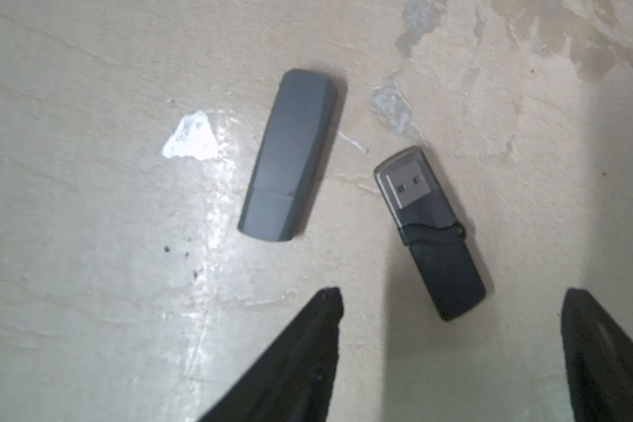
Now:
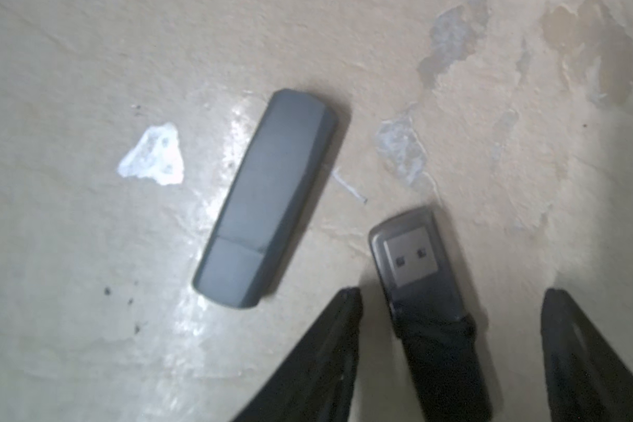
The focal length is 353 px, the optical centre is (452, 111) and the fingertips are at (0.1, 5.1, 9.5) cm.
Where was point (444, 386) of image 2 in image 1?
[445, 277]
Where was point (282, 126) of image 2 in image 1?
[294, 99]
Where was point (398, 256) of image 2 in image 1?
[398, 184]
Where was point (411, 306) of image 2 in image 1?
[413, 220]
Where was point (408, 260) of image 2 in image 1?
[407, 186]
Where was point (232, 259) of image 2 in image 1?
[268, 204]
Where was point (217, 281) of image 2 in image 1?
[258, 222]
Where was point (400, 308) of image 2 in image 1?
[405, 223]
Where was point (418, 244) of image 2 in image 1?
[412, 174]
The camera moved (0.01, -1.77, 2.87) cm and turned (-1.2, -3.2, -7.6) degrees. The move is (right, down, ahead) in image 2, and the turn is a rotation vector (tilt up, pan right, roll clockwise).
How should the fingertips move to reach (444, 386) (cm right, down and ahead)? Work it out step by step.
Match in image 1: (445, 277)
Lens distortion: small
With the camera's turn undone = (445, 277) rotated by (1.2, 3.2, 7.6) degrees = (443, 267)
Disparity in y = 267 − 386 = -119 px
Pixels from centre = 267 − 111 = 156 px
Depth = (focal length × move down − pixels from centre × move ahead) / disparity = (353 × (-1.77) − 156 × 2.87) / (-119) = (-624.81 − 447.72) / (-119) = -1072.53 / (-119) = 9.0 cm
Right of the camera ≈ -0.2 cm
Down from the camera ≈ 6.5 cm
Offset = (right, down, depth) − fingertips = (-0.2, 6.5, 9.0) − (0.1, 5.1, 9.5) = (-0.3, 1.4, -0.5) cm
Between the fingers? maybe
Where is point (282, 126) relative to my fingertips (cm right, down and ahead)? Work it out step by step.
Match in image 1: (294, 99)
Lens distortion: small
With the camera's turn undone = (294, 99) rotated by (1.2, 3.2, 7.6) degrees = (320, 73)
Disparity in y = 73 − 126 = -53 px
Pixels from centre = 73 − 111 = -38 px
Depth = (focal length × move down − pixels from centre × move ahead) / disparity = (353 × (-1.77) − (-38) × 2.87) / (-53) = (-624.81 − (-109.06)) / (-53) = -515.75 / (-53) = 9.7 cm
Right of the camera = (x − centre x) × depth / focal length = (282 − 452) × 9.7 / 353 = -4.7 cm
Down from the camera = (y − centre y) × depth / focal length = (126 − 111) × 9.7 / 353 = 0.4 cm
Offset = (right, down, depth) − fingertips = (-4.7, 0.4, 9.7) − (0.1, 5.1, 9.5) = (-4.8, -4.7, 0.2) cm
Between the fingers? no
